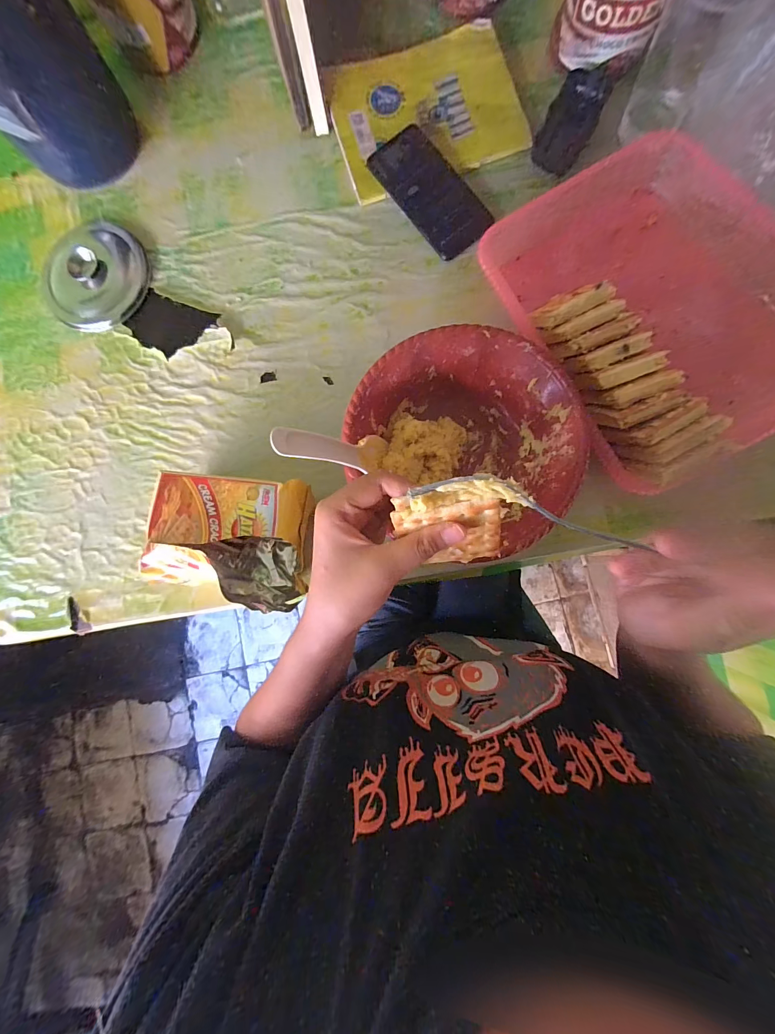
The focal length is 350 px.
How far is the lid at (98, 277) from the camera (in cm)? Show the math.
Opposite edges: (98, 221), (97, 333)
True span parallel to the image plane: about 13.4 cm
Span in the image = sqrt((98 - 97)^2 + (333 - 221)^2) = 112 px
Distance from the camera = focal length * true span / span in the image = 350 * 13.4 / 112 = 41.9 cm
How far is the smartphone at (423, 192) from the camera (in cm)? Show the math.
Opposite edges: (389, 140), (474, 244)
True span parallel to the image plane: about 15.4 cm
Span in the image = sqrt((474 - 389)^2 + (244 - 140)^2) = 134 px
Distance from the camera = focal length * true span / span in the image = 350 * 15.4 / 134 = 40.2 cm
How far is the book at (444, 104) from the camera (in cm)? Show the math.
Opposite edges: (337, 140), (514, 82)
True span parallel to the image plane: about 21.6 cm
Span in the image = sqrt((514 - 337)^2 + (140 - 82)^2) = 186 px
Distance from the camera = focal length * true span / span in the image = 350 * 21.6 / 186 = 40.6 cm
